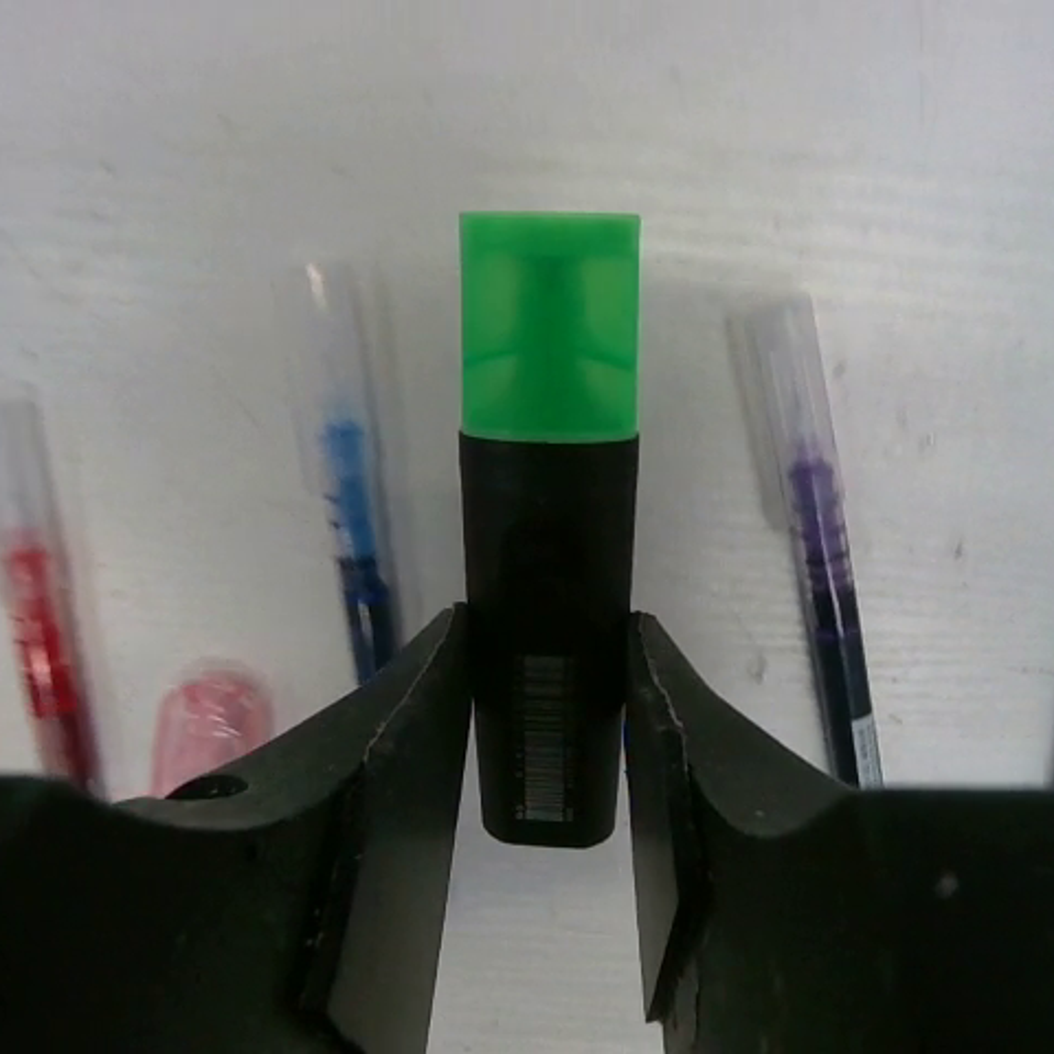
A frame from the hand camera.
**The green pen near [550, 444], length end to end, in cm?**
roughly 10cm

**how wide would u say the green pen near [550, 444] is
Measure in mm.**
roughly 26mm

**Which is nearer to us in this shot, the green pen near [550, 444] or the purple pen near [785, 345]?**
the green pen

